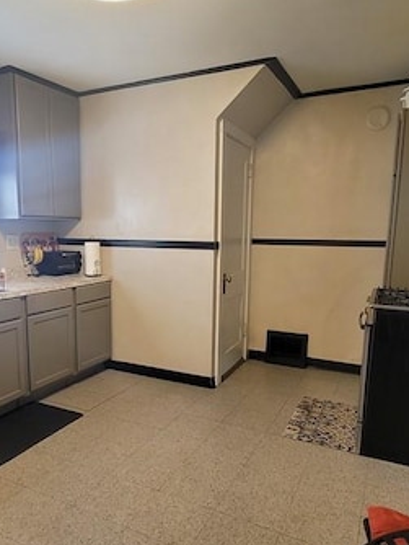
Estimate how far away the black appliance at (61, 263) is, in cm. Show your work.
Edges: (35, 265), (81, 266)
Real span ~ 41.0 cm
Apparent span = sqrt((81 - 35)**2 + (266 - 265)**2) = 46 px
Focal length ~ 420 px
Depth = focal length * real span / apparent span = 420 * 41.0 / 46 = 374.3 cm
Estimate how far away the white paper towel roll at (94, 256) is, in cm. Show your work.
Edges: (91, 241), (93, 277)
Real span ~ 32.4 cm
Apparent span = sqrt((93 - 91)**2 + (277 - 241)**2) = 36 px
Depth = focal length * real span / apparent span = 420 * 32.4 / 36 = 378.0 cm
